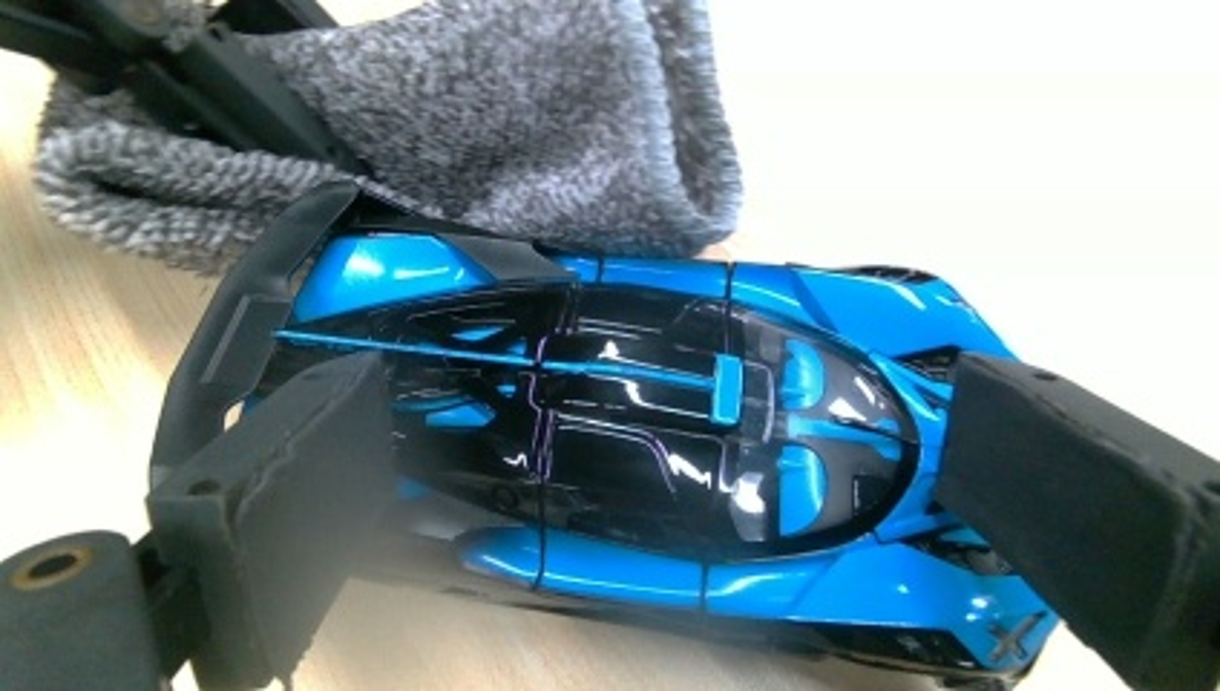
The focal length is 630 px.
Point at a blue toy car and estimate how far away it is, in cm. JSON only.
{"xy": [671, 416], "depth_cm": 9.4}
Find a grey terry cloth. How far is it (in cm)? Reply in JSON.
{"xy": [527, 113], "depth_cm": 11.6}
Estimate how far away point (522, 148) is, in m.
0.12
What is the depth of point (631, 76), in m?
0.11
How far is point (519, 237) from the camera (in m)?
0.12
